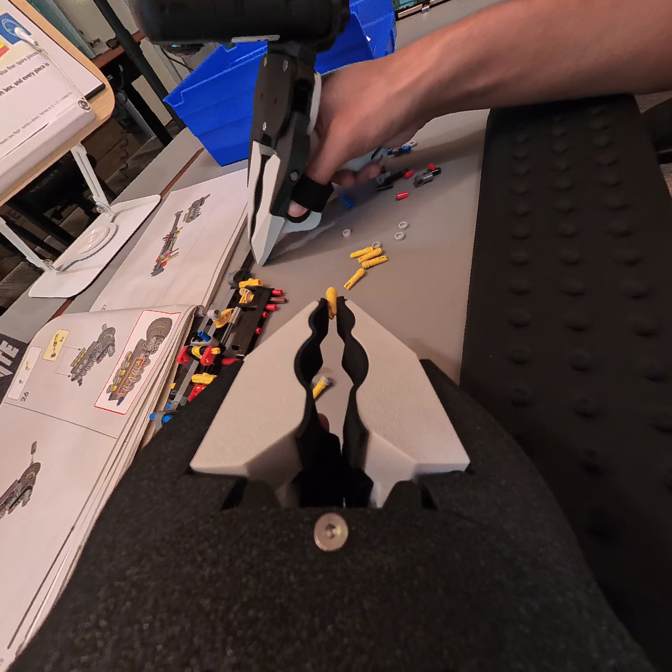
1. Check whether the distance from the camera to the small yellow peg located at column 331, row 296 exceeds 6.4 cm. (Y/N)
Y.
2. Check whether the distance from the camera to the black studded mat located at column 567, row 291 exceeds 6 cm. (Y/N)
Y.
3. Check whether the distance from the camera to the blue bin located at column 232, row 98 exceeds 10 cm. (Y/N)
Y.
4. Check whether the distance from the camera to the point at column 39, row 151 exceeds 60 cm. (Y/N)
N.
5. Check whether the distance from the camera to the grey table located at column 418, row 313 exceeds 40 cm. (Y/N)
N.
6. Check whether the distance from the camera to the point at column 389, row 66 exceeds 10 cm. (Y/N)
Y.
